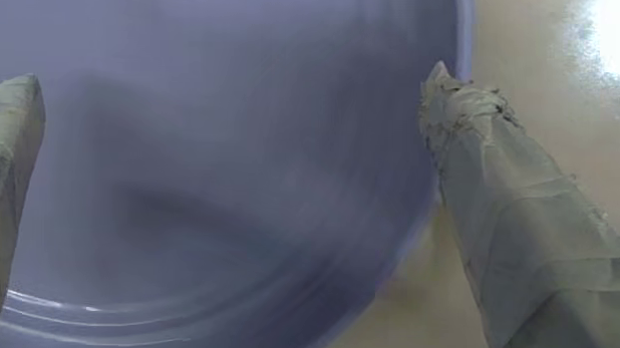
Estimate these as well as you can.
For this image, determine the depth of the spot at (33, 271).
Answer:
17.6 centimetres
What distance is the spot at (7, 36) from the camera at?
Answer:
16.1 centimetres
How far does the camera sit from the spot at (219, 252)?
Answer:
17.5 centimetres
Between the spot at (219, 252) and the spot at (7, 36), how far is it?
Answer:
8.2 centimetres
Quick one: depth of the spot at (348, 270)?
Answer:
16.2 centimetres
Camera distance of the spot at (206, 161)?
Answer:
16.8 centimetres
